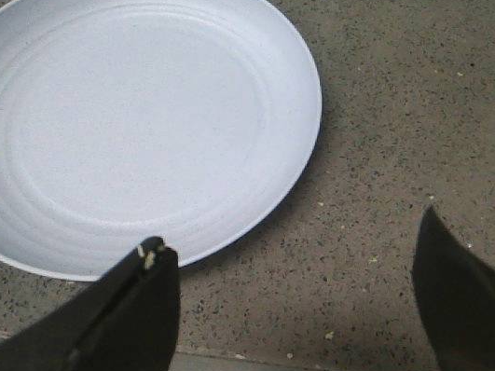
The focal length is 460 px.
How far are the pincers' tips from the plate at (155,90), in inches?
8.8 in
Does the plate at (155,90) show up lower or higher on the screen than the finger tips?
higher
